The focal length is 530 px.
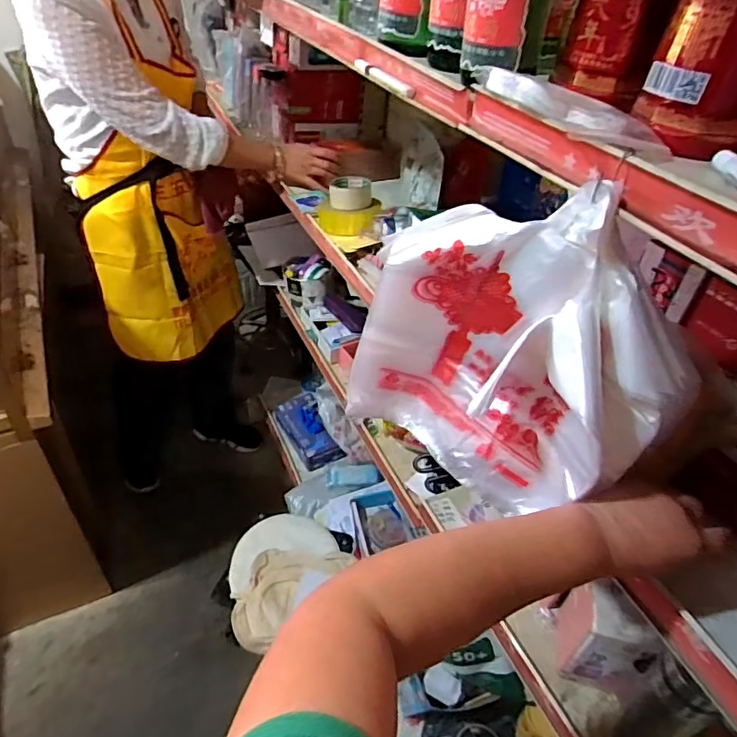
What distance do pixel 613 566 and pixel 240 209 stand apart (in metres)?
1.60

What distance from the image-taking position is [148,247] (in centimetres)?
121.8

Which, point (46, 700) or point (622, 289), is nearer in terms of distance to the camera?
point (622, 289)

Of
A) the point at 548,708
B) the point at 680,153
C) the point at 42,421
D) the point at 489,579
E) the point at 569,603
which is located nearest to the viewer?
the point at 489,579

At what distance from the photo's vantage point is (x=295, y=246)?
1564mm

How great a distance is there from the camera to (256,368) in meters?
2.10

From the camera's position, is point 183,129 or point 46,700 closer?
point 183,129

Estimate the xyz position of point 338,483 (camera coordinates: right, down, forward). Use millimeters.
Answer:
(-85, 327, 1518)

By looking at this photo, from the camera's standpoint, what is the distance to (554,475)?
0.43m

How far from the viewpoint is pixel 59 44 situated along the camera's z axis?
2.872 ft

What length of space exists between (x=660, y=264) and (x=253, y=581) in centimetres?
105.1

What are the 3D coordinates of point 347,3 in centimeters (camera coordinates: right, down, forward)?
(-2.9, -49.4, 72.2)

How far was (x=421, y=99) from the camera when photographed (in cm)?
54.5

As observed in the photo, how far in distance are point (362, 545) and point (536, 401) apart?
3.179ft

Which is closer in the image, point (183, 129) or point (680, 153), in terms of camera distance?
point (680, 153)

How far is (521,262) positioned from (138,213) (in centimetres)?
102.3

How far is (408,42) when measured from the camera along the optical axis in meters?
0.60

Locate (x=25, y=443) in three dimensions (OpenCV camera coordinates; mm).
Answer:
(-646, 141, 1007)

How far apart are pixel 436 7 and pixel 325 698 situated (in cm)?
61.1

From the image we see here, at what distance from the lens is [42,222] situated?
2.01 metres

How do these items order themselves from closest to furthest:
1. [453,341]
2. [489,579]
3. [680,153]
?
1. [489,579]
2. [680,153]
3. [453,341]

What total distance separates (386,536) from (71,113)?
112.6 centimetres

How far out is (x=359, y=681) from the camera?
0.862 ft
